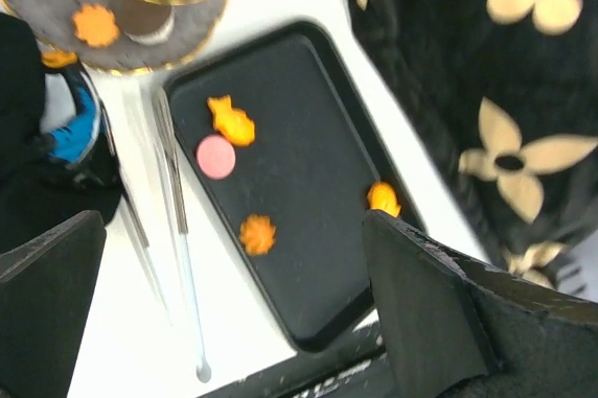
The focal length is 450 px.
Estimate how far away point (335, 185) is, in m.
0.55
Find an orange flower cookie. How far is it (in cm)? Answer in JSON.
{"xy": [96, 31], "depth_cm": 43.9}
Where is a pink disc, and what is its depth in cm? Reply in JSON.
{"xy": [216, 157], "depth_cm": 48.6}
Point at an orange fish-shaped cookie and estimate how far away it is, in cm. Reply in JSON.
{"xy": [232, 123], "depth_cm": 48.9}
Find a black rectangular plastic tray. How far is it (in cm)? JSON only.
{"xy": [313, 164], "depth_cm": 54.5}
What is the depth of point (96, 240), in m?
0.14
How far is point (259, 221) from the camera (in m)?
0.49
